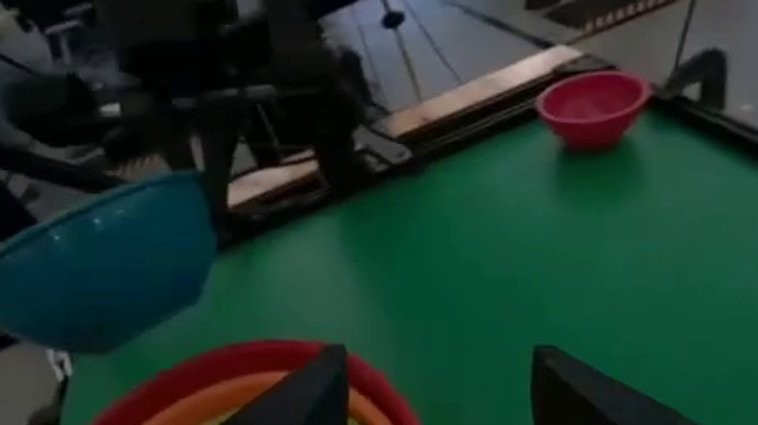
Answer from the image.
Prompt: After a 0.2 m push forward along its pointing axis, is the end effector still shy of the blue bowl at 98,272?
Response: No.

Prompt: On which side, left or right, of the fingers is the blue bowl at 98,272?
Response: Left.

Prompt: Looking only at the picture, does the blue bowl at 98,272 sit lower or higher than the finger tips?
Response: Higher.

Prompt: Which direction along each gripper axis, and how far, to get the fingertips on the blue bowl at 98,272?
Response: Left: 0.160 m, down: 0.041 m, forward: 0.161 m.

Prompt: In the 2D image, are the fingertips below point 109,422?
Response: No.

